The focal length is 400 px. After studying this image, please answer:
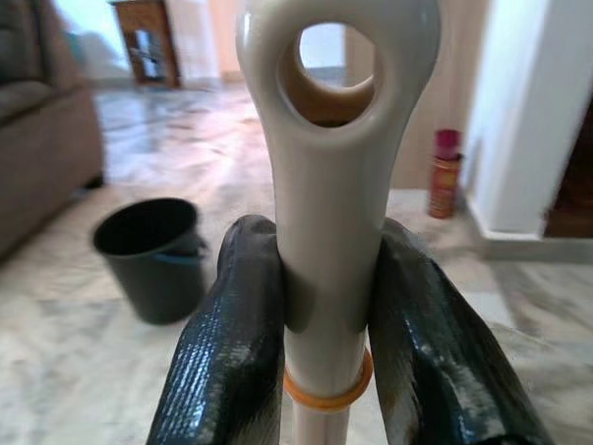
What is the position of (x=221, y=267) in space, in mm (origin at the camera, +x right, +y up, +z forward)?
(-15, -9, 81)

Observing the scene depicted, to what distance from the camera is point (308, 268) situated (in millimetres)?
77

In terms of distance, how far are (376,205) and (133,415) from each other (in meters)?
1.016

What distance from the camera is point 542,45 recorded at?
0.941 meters

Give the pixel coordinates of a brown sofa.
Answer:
(27,120)

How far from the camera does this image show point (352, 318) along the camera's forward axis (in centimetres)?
8.7

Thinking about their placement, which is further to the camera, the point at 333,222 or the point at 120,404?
the point at 120,404

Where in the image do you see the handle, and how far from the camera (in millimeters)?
[331,208], 68 millimeters

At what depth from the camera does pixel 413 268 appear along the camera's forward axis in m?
0.077

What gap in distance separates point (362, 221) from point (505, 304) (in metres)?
1.200

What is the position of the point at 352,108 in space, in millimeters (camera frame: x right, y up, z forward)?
(10, 21, 74)

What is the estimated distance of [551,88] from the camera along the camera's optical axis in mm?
985

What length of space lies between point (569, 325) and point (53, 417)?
4.159 ft

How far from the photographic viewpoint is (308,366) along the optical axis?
0.098 meters

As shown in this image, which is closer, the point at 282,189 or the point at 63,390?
the point at 282,189

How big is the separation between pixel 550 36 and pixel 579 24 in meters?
0.060

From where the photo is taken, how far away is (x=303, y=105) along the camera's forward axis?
0.234 ft

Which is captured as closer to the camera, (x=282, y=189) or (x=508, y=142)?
(x=282, y=189)

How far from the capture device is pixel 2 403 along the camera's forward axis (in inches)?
37.46
